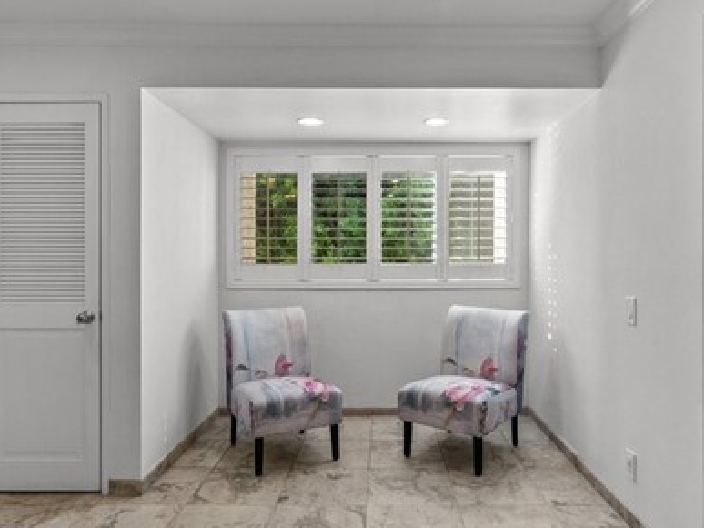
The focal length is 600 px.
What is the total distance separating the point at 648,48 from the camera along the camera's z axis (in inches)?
96.6

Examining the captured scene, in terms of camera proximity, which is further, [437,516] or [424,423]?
[424,423]

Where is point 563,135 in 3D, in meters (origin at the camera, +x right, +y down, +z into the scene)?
(1.33, -0.80, 3.67)

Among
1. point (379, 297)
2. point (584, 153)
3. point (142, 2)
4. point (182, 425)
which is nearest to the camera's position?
point (142, 2)

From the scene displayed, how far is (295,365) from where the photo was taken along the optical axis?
409 cm

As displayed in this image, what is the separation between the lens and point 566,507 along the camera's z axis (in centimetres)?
294

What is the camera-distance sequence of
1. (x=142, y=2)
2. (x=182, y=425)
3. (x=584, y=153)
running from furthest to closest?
(x=182, y=425) > (x=584, y=153) > (x=142, y=2)

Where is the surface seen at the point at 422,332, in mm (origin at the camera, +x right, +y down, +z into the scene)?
(556, 526, 4623)

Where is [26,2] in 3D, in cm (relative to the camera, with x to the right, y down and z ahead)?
(-151, -121, 280)

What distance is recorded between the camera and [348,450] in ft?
12.6

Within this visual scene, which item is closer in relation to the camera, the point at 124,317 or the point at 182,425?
the point at 124,317

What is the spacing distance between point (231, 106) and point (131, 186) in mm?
743

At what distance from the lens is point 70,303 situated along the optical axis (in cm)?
319

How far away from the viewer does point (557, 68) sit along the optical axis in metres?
3.00

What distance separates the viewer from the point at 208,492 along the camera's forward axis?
322 cm

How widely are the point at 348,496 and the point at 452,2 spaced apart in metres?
2.47

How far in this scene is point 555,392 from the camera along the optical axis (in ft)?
12.8

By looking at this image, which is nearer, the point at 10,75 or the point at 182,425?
the point at 10,75

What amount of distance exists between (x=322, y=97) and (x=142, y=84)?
0.93 metres

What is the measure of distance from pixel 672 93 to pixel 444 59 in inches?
45.4

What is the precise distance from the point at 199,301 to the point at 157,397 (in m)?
0.93

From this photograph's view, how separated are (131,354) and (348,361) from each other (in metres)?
1.87

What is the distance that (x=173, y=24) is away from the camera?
302 cm
